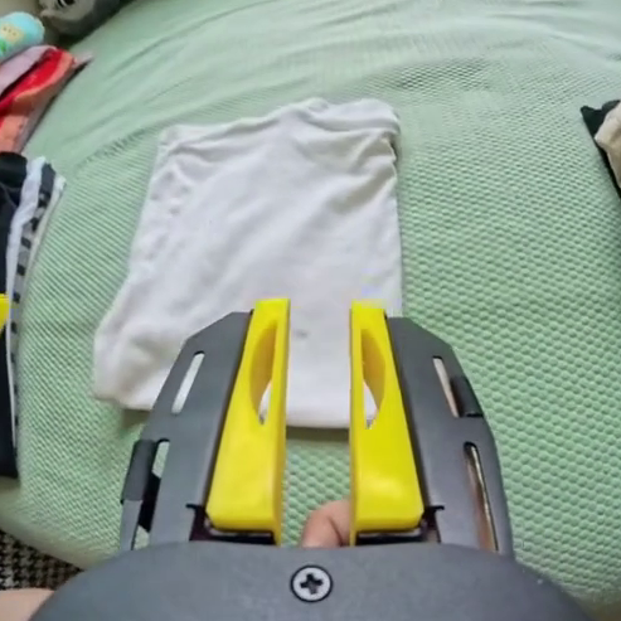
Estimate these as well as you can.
* **foreground pick, the point at (101,378) vs the point at (179,273):** the point at (101,378)
* **foreground pick, the point at (372,251) vs the point at (376,91):** the point at (372,251)
* **the point at (42,379) depth value:** 12.7 inches
* **measured distance the point at (372,251) to the point at (101,378):** 10.0 inches
* **3D dist the point at (462,47) to the point at (376,91):** 6.3 inches
* **the point at (179,273) to the point at (42,379) dist:** 8.2 inches
* **viewer distance to the point at (462,47):** 14.6 inches
